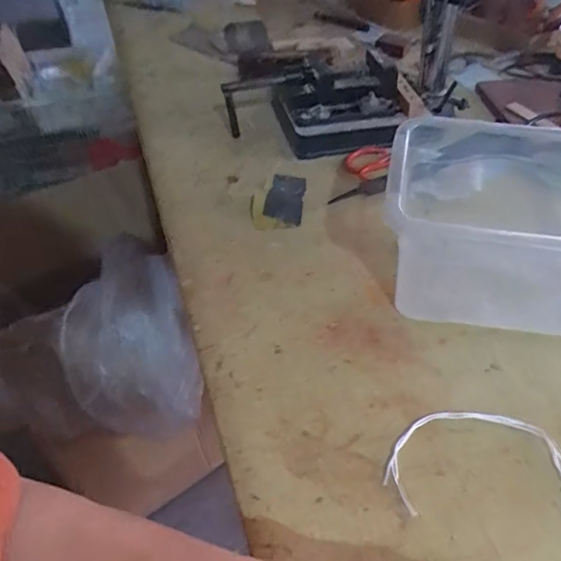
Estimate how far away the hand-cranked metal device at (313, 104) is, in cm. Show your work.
Endpoints: (229, 123), (398, 93)
Physical span ≈ 23.2 cm
Apparent span = √((398 − 229)² + (123 − 93)²) = 172 px
Focal length ≈ 530 px
Depth = focal length × physical span ÷ apparent span = 530 × 23.2 ÷ 172 = 71.5 cm
